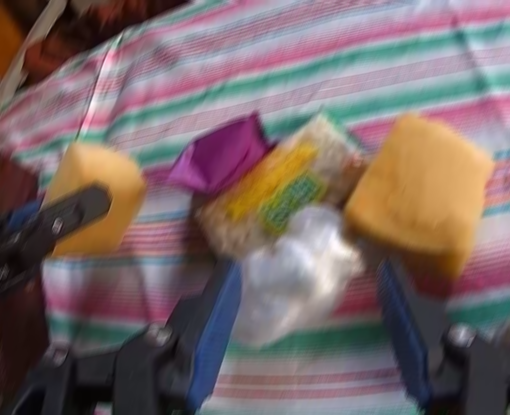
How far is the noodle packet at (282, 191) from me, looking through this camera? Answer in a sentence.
In camera coordinates, the noodle packet at (282, 191) has a depth of 0.190 meters.
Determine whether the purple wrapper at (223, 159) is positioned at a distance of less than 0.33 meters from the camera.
Yes.
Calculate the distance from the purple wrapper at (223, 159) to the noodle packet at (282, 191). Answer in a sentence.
Taking depth into account, the purple wrapper at (223, 159) and the noodle packet at (282, 191) are 0.035 meters apart.
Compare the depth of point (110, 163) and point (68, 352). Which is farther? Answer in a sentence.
Ranking point (110, 163) and point (68, 352) by depth, the farther comes out as point (110, 163).
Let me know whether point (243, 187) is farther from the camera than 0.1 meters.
Yes.
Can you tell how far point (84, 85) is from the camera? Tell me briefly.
The camera's distance to point (84, 85) comes out to 0.381 meters.
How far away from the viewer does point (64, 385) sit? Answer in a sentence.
Judging by eye, point (64, 385) is 0.066 meters from the camera.
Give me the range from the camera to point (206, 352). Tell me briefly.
The camera is separated from point (206, 352) by 0.085 meters.
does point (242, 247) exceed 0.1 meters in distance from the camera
Yes.
